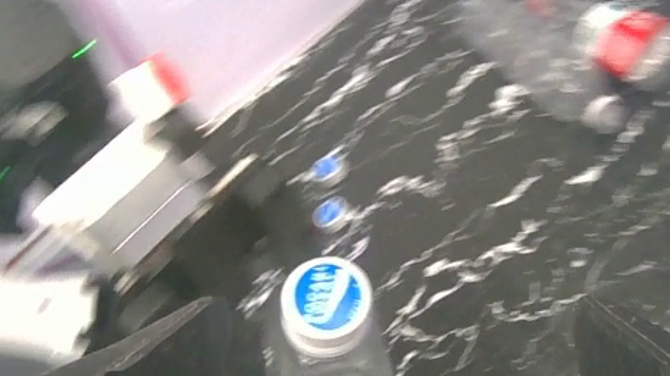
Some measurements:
[request] If the bottle seen at (507, 32)'s image x-coordinate (increasing rightward) were mistakenly reported using the blue-and-white cap seen at (324, 291)'s, would the value be too small or too large?
[reply] Too small.
[request] If the arms must not cross, with one working from the image's left and the other from its right, which object goes to the right arm, the blue-and-white cap seen at (324, 291) or the bottle seen at (507, 32)?
[reply] The bottle.
[request] Cutting a taut straight cable from the camera to each object, which object, the blue-and-white cap seen at (324, 291) or the bottle seen at (507, 32), gets the longer cable?
[reply] The bottle.
[request] If the bottle seen at (507, 32) and the blue-and-white cap seen at (324, 291) were towed in a line straight toward the camera, would the bottle seen at (507, 32) be in front?
[reply] No.
[request] In top-left-origin pixel coordinates, would checking whether the y of the blue-and-white cap seen at (324, 291) exceeds the y of the bottle seen at (507, 32) return true?
[reply] Yes.
[request] Does a band rising from the image's bottom edge touch the blue-and-white cap seen at (324, 291) before it touches the bottle seen at (507, 32)?
[reply] Yes.
